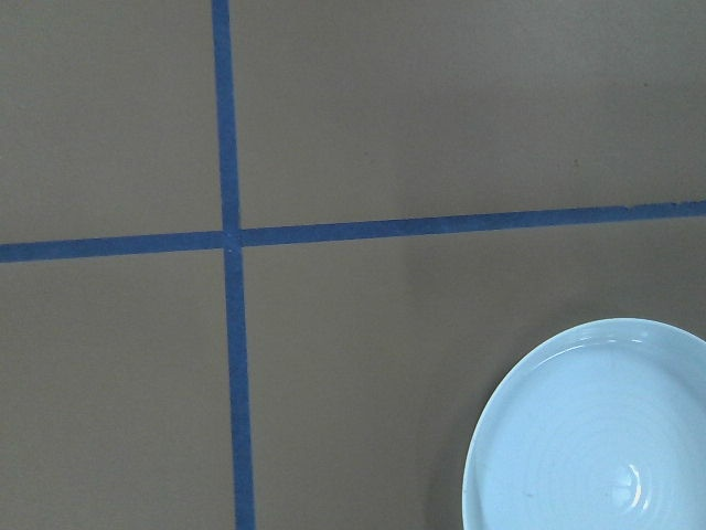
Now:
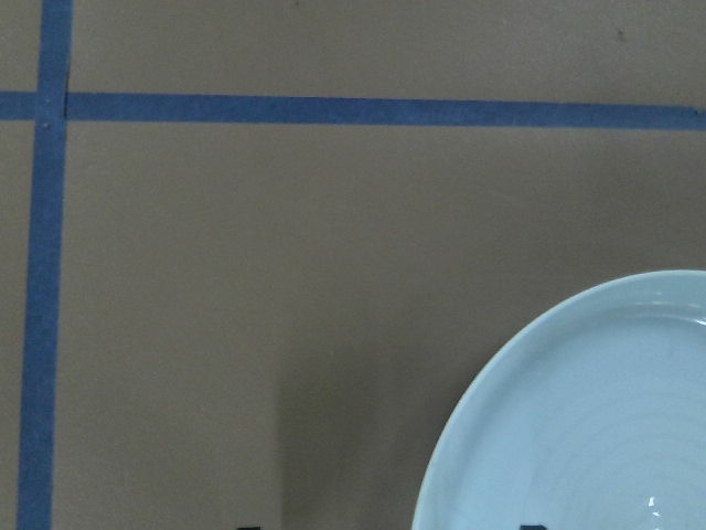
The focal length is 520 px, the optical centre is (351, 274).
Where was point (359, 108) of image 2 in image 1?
[414, 225]
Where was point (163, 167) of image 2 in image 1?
[300, 271]
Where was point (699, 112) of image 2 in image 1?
[628, 209]
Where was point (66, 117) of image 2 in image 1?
[241, 245]
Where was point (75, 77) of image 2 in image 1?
[244, 220]
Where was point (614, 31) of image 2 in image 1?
[571, 160]
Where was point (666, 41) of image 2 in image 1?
[605, 164]
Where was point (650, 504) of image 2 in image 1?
[606, 457]
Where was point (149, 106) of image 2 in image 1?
[289, 234]
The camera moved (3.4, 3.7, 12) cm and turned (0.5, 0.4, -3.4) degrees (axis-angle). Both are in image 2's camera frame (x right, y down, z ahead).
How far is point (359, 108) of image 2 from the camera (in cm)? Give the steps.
Match in image 1: (414, 225)
Lens distortion: small
Corrected for the turn = (414, 225) rotated by (-0.5, -0.4, 3.4) degrees = (413, 233)
Shift in y = 233 - 108 = 125 px
Pixels from centre = 233 - 274 = -41 px
Depth = (focal length · move down - pixels from centre · move ahead) / shift = (520 · 3.7 - (-41) · 12) / 125 = (1924 - (-492)) / 125 = 2416 / 125 = 19.3 cm
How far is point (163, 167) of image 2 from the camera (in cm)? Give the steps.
Match in image 1: (300, 271)
Lens distortion: small
Corrected for the turn = (300, 271) rotated by (-0.5, -0.4, 3.4) degrees = (296, 272)
Shift in x = 296 - 163 = 133 px
Pixels from centre = 296 - 351 = -55 px
Depth = (focal length · move right - pixels from centre · move ahead) / shift = (520 · 3.4 - (-55) · 12) / 133 = (1768 - (-660)) / 133 = 2428 / 133 = 18.3 cm
